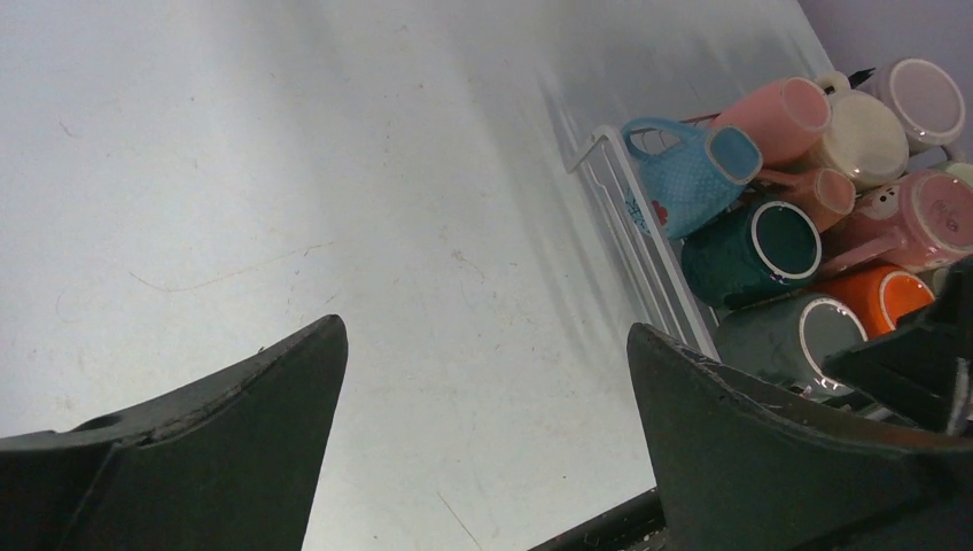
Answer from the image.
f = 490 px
To get the orange cup near [882, 293] out of the picture by the shortest sideways route, do I slide it left or right?

Right.

From the middle of the image, which direction, right or left, should a sideways sweep go so that it meets the dark teal cup near [752, 255] on its way to the border?

Right.

